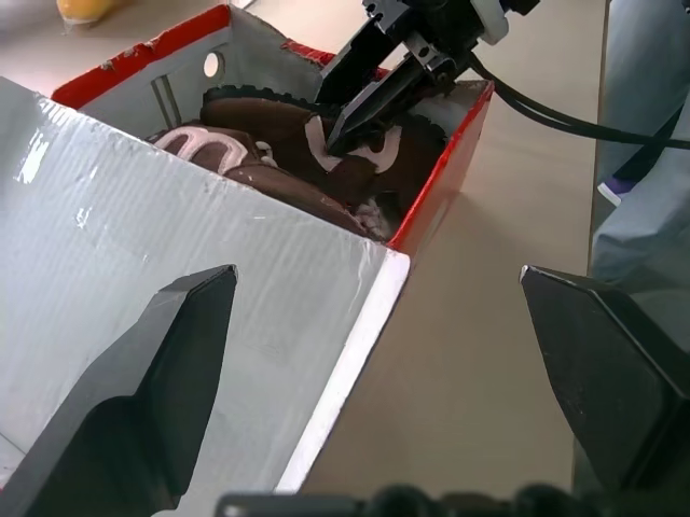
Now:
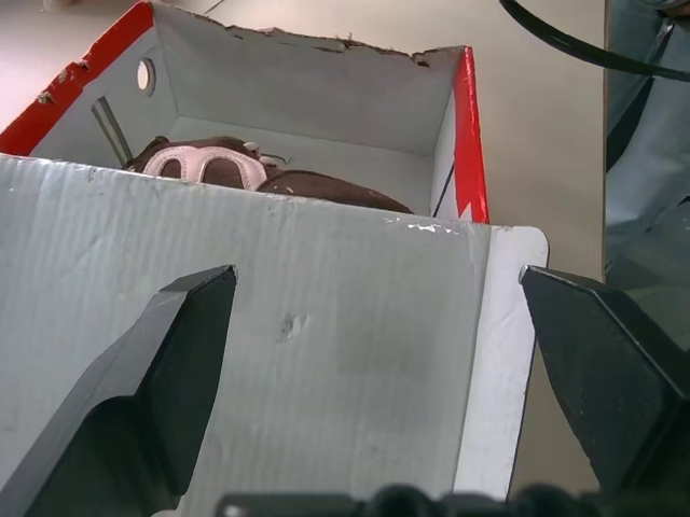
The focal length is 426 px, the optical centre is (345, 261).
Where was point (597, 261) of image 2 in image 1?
[581, 258]
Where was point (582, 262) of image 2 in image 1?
[565, 259]
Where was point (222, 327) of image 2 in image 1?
on the gripper
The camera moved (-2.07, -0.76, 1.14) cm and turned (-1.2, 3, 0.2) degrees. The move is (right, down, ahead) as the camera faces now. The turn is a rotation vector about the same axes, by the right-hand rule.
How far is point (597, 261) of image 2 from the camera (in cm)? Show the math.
Same point in image 1: (581, 258)
Lens distortion: small
With the camera's turn undone = (581, 258) rotated by (1.2, -3, -0.2) degrees = (553, 249)
Shift in x = 553 - 597 = -44 px
Pixels from centre = 553 - 345 = 208 px
Depth = (focal length × move right - pixels from centre × move ahead) / shift = (426 × (-2.07) - 208 × 1.14) / (-44) = (-881.82 - 237.12) / (-44) = -1118.94 / (-44) = 25.4 cm
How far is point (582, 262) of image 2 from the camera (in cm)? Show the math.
Same point in image 1: (565, 259)
Lens distortion: small
With the camera's turn undone = (565, 259) rotated by (1.2, -3, -0.2) degrees = (538, 250)
Shift in x = 538 - 582 = -44 px
Pixels from centre = 538 - 345 = 193 px
Depth = (focal length × move right - pixels from centre × move ahead) / shift = (426 × (-2.07) - 193 × 1.14) / (-44) = (-881.82 - 220.02) / (-44) = -1101.84 / (-44) = 25.0 cm
